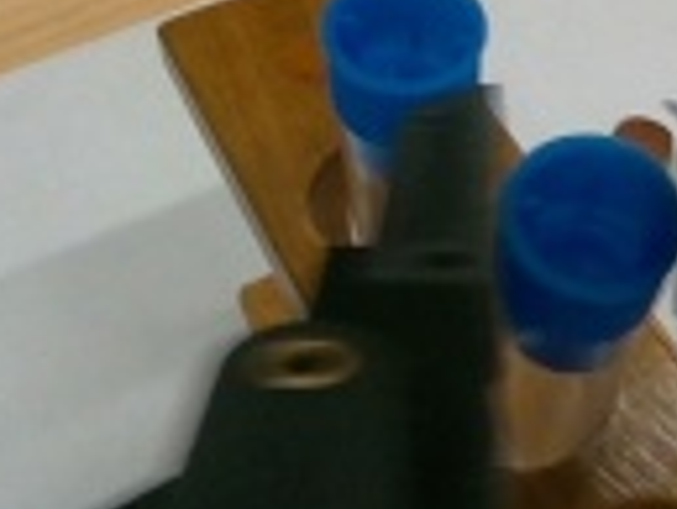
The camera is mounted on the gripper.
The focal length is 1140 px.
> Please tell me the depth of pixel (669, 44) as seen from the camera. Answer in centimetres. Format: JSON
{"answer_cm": 27.1}
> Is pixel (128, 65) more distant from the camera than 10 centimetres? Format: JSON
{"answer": true}
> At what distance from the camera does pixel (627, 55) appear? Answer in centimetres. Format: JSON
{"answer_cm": 27.0}
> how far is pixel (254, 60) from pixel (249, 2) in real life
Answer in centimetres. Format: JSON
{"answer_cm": 1.2}
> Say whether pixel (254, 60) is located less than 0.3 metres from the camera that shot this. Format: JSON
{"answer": true}
